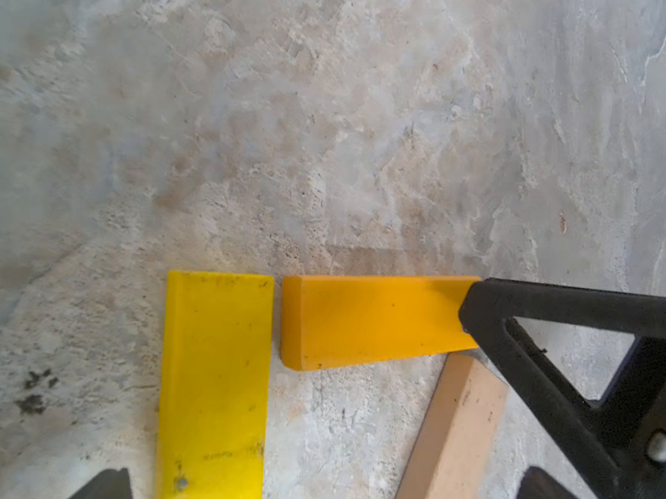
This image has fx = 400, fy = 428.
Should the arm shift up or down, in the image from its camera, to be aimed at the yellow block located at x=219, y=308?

up

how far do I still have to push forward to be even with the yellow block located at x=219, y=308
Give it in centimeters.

3.5

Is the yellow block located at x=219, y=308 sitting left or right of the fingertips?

left

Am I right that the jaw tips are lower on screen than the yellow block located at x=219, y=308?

yes

